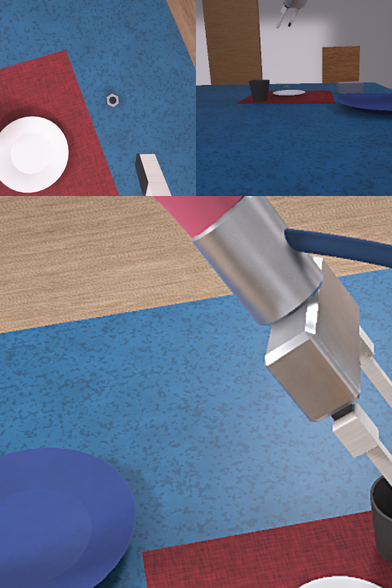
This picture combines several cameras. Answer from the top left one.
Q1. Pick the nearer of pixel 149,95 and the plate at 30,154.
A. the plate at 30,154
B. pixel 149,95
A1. A.

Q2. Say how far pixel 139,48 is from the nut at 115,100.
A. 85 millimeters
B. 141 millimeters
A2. B.

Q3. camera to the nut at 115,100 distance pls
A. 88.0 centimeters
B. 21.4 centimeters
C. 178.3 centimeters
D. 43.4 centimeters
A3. D.

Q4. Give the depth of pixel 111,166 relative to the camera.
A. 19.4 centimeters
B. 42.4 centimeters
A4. B.

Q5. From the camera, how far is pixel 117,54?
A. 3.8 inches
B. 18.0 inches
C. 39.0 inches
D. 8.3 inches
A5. B.

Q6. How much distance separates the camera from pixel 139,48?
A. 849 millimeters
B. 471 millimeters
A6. B.

